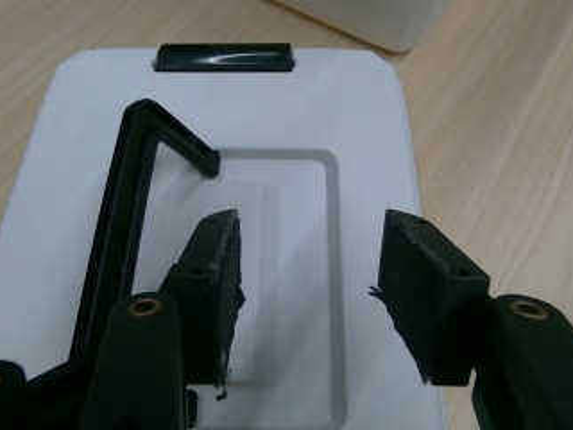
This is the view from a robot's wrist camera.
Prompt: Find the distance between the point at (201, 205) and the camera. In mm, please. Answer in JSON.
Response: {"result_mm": 164}

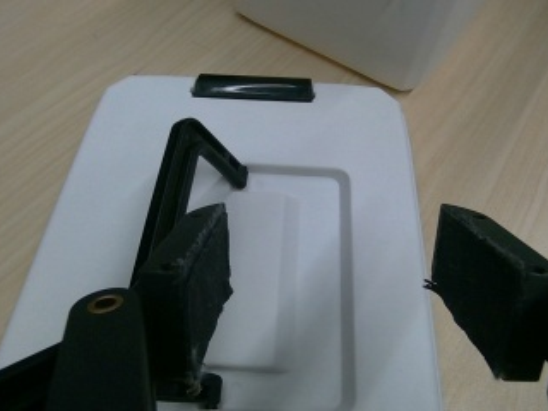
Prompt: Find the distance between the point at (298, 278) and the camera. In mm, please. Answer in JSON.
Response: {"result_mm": 165}

